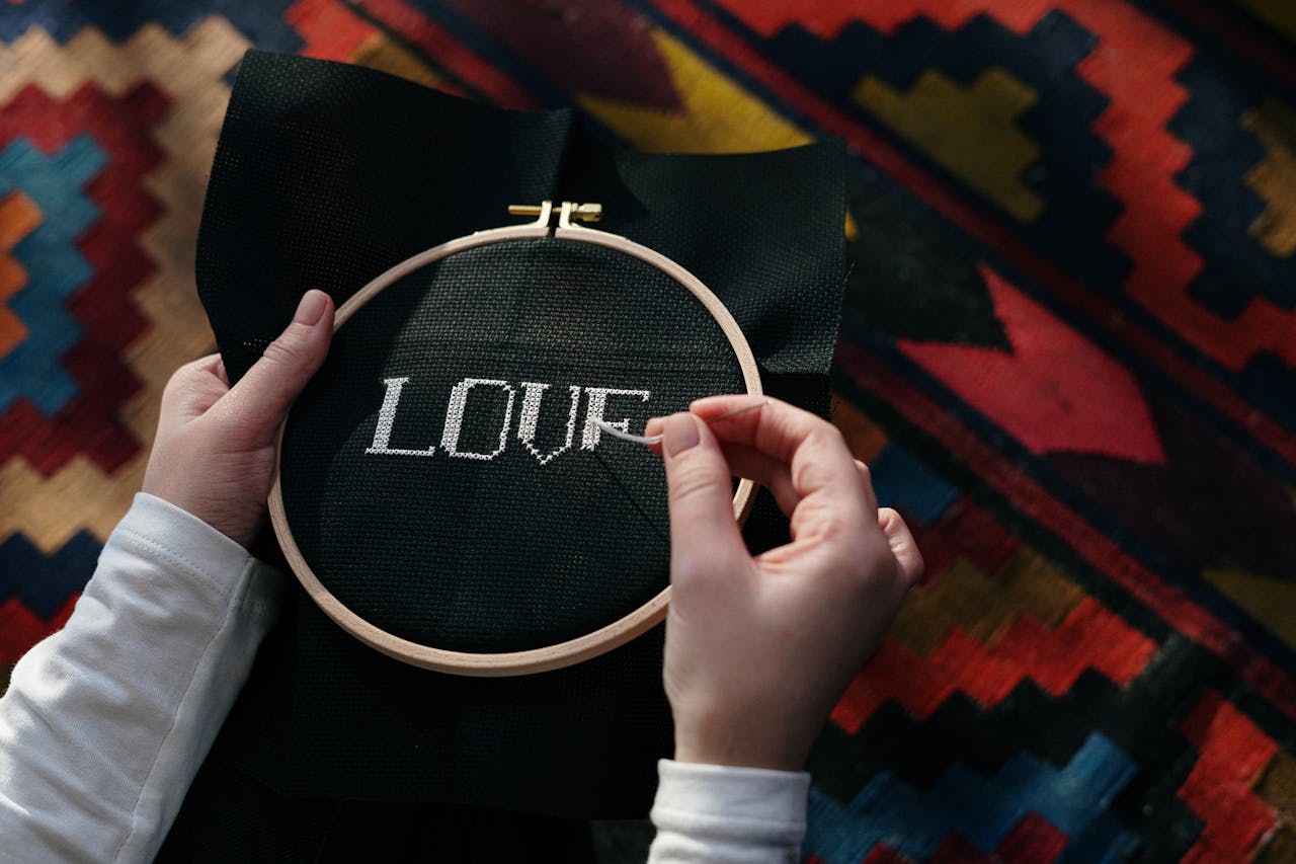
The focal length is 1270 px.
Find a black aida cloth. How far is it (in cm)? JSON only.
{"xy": [509, 508], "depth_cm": 49.6}
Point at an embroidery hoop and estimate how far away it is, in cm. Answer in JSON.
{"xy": [592, 637], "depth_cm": 47.7}
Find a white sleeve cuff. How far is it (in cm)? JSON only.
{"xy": [729, 813], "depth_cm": 41.6}
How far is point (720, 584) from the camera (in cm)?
42.2
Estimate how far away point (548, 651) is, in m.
0.478
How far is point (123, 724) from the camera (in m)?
0.492
